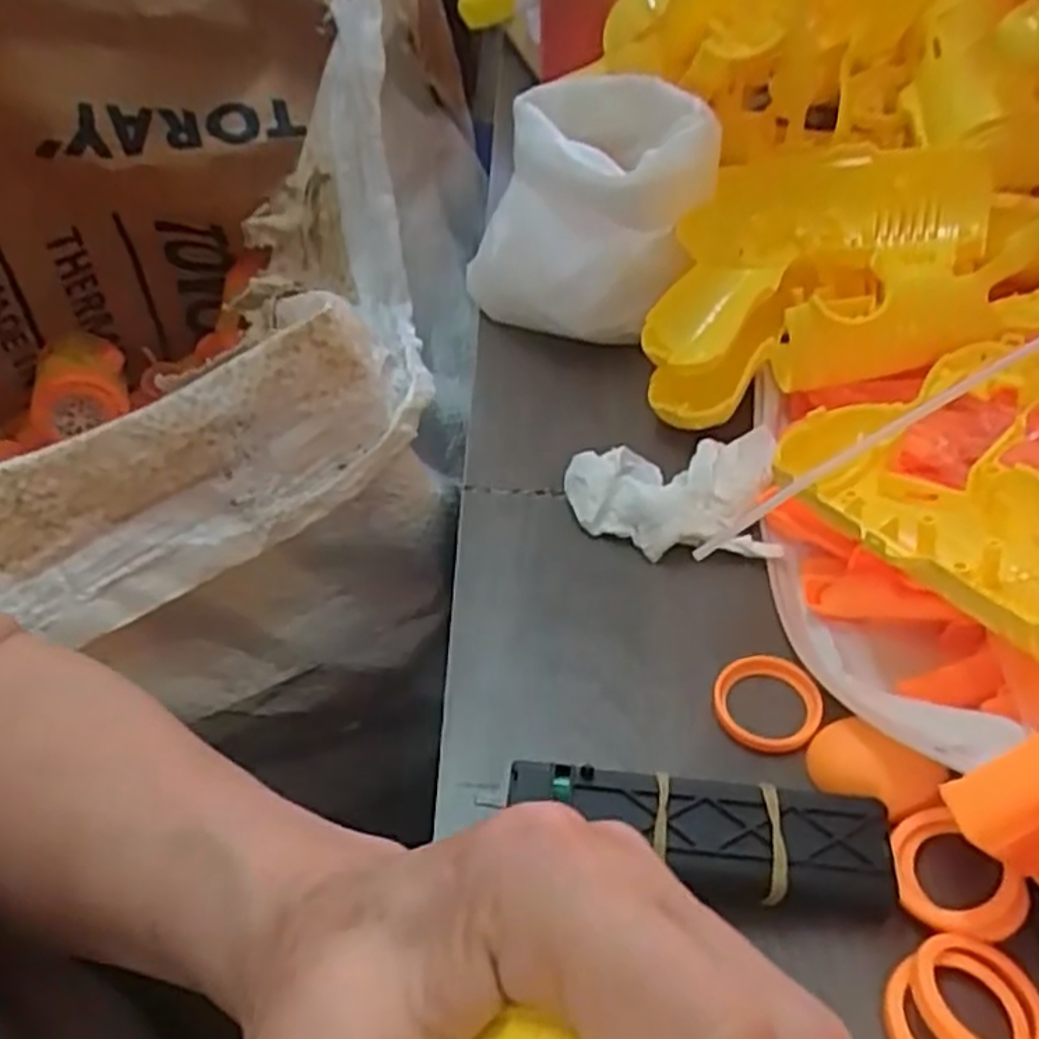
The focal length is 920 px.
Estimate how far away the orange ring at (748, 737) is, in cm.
31.1
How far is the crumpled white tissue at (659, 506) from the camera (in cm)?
37.5
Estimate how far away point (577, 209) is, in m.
0.42
